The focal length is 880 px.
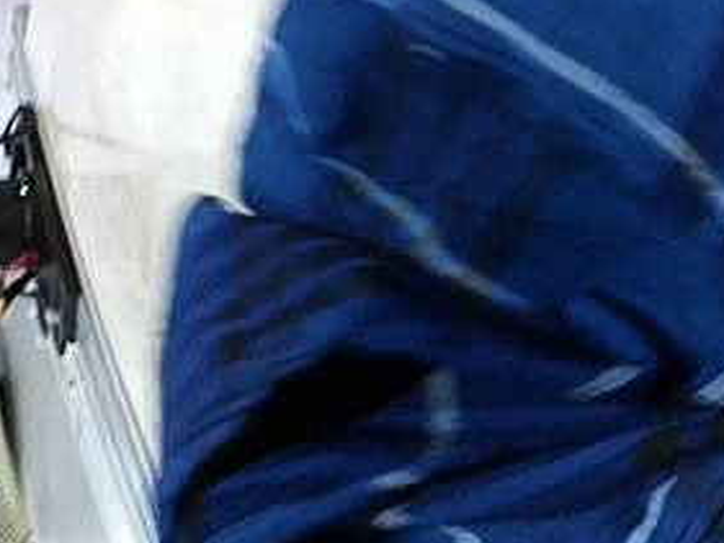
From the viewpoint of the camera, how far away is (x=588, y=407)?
0.407 feet

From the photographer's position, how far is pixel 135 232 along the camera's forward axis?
1.319 ft

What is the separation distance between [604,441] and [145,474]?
360mm

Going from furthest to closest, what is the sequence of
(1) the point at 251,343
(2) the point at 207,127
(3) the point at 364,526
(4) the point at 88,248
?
(4) the point at 88,248 → (2) the point at 207,127 → (1) the point at 251,343 → (3) the point at 364,526

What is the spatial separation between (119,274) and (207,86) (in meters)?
0.16

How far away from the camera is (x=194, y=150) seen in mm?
321

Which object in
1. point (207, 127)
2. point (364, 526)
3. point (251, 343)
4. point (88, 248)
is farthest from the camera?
point (88, 248)

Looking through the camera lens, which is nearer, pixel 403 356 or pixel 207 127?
pixel 403 356

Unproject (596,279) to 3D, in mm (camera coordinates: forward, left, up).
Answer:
(130, -35, -1)

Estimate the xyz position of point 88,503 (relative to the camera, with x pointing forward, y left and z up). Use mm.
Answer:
(569, 187, -158)

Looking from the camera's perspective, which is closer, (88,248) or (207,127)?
(207,127)

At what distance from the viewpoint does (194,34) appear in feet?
1.04

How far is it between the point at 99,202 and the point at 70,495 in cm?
28.9

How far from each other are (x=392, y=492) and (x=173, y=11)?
265mm

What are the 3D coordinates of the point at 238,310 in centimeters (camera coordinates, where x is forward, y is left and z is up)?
(15.1, 2.1, -0.7)

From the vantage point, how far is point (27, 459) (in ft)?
2.75

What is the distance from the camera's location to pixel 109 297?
457 mm

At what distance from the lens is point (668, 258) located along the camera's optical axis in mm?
122

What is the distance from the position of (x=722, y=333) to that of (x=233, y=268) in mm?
87

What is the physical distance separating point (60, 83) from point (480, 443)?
484 millimetres

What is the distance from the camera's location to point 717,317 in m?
0.12

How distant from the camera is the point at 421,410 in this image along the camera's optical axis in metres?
0.13

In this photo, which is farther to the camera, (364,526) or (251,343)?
(251,343)
